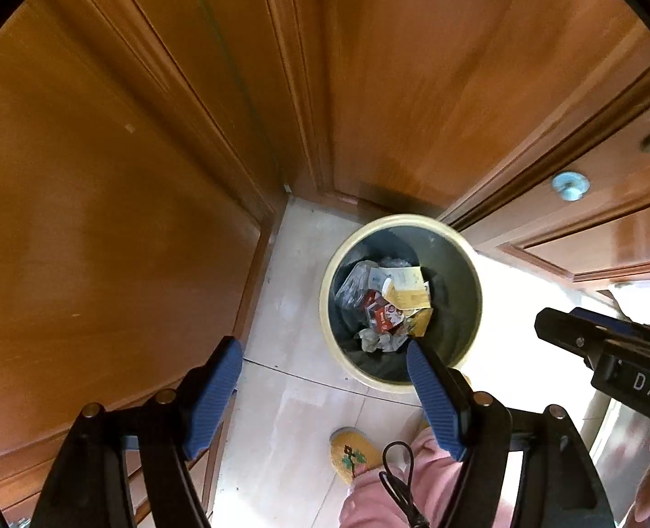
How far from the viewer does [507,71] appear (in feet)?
0.428

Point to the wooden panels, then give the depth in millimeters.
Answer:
(95, 234), 130 millimeters

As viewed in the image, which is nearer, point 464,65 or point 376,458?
point 464,65

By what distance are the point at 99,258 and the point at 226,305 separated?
270 millimetres

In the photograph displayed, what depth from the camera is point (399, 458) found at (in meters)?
0.514

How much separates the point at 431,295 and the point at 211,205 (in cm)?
40.5

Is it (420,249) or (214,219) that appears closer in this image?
(214,219)

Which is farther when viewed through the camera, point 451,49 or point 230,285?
point 230,285

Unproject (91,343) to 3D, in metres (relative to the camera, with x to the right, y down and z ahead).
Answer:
(-0.159, 0.053, 0.137)

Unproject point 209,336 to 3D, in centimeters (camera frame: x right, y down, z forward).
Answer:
(-16.1, 10.0, 36.1)

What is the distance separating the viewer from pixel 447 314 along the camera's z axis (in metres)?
0.457

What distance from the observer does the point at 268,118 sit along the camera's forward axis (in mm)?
303

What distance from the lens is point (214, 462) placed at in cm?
47.6

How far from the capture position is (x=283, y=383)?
54.8cm

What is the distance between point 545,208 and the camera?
24.9 centimetres

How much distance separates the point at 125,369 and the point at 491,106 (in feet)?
1.210

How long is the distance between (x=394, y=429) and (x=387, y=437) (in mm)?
26

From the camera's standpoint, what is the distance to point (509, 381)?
528 millimetres
